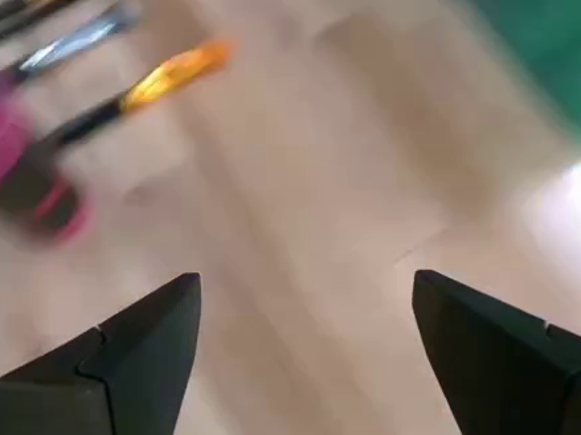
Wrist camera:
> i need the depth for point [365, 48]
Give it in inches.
8.8 inches
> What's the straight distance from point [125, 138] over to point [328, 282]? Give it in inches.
4.3 inches
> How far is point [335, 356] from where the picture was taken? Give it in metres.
0.174 metres
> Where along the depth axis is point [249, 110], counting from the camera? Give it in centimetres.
20.2 centimetres
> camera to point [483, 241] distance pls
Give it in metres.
0.198 metres
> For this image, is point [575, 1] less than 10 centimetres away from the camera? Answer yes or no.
no
